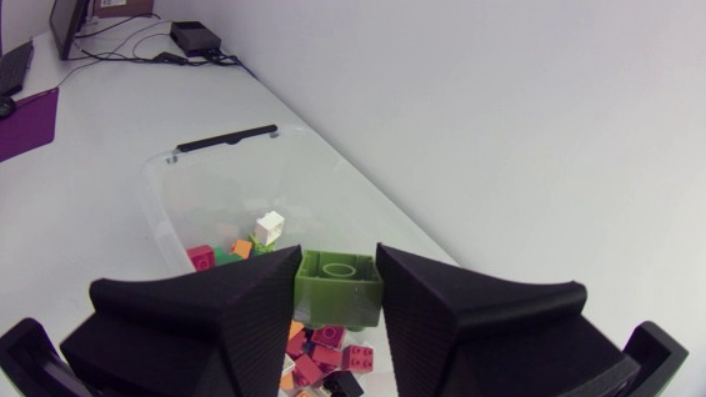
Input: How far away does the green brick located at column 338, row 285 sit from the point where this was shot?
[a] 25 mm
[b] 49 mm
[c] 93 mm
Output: [c] 93 mm
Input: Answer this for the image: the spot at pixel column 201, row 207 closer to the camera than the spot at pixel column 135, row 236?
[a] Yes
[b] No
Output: [a] Yes
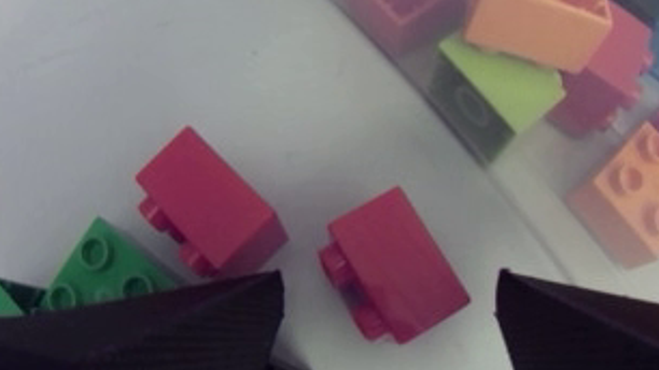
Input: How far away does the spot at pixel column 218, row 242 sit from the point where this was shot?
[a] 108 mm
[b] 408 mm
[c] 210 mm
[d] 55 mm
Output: [a] 108 mm
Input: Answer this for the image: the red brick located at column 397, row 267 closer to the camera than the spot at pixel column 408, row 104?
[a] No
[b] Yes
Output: [b] Yes
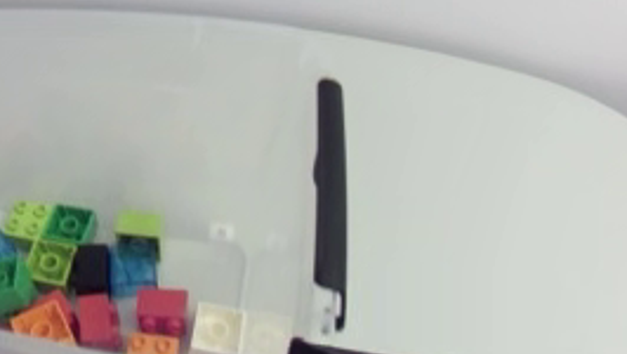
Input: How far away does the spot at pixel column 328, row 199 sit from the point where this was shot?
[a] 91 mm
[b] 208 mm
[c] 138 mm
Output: [b] 208 mm
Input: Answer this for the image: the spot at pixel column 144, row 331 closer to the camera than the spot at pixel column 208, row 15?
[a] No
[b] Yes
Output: [b] Yes
